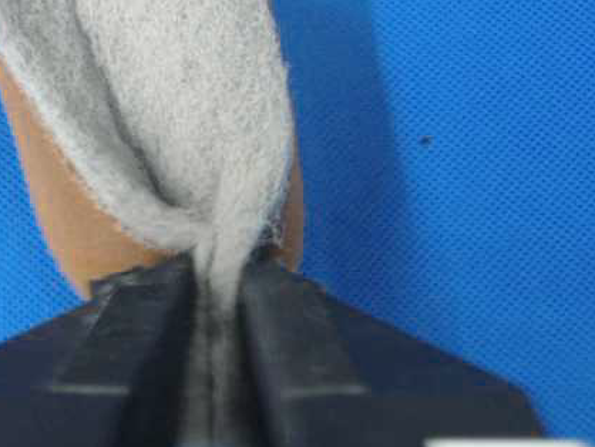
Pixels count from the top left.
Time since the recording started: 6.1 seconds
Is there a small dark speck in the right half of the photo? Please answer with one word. Yes
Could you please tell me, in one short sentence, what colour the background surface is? The background surface is blue.
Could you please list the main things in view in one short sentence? A fuzzy grey piece of material, a tan-orange object, dark gripper fingers and a blue textured surface are in view.
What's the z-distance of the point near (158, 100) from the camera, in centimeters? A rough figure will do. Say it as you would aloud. Sixteen centimetres
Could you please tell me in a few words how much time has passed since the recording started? 6.1 seconds
